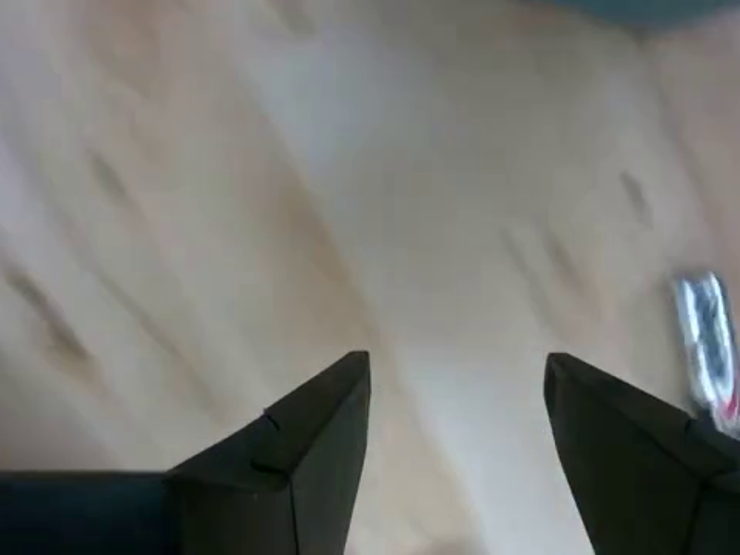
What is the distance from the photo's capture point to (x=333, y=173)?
134 millimetres

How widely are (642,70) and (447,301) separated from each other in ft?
0.262

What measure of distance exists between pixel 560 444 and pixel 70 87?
14.4 centimetres

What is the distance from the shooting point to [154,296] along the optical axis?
141 millimetres

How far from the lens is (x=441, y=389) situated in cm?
14.2

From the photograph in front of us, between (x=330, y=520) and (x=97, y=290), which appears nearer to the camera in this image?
(x=330, y=520)

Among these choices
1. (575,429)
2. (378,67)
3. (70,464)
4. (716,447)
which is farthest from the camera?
(70,464)

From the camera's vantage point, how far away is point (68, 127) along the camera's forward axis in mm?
135

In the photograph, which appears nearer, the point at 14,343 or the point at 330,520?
the point at 330,520

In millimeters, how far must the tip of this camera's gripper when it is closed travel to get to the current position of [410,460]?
51

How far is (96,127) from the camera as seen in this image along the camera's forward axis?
0.442 feet

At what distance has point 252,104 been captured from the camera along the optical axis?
0.132m

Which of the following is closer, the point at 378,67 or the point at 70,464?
the point at 378,67

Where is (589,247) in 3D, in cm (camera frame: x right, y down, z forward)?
(6.1, -0.8, 13.4)

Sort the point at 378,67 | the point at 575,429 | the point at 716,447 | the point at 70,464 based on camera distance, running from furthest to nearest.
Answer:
the point at 70,464
the point at 378,67
the point at 575,429
the point at 716,447

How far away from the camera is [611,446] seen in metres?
0.071

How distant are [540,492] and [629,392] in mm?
85

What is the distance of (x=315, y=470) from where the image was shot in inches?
2.58

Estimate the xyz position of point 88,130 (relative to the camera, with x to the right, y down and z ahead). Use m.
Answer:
(-0.072, -0.038, 0.135)

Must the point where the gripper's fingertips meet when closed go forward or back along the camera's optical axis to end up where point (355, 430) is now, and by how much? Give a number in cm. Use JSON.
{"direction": "back", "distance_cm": 2.1}

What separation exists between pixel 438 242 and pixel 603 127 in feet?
0.176

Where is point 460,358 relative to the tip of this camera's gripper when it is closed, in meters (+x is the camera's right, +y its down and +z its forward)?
(0.006, 0.003, 0.032)

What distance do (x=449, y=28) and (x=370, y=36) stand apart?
0.020m

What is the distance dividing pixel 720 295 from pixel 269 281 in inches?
5.03

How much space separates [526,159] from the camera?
13.1 centimetres

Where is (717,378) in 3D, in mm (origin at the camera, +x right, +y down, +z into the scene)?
(103, 30, 138)

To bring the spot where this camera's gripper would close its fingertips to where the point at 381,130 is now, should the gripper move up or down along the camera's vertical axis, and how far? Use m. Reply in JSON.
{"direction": "up", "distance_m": 0.059}
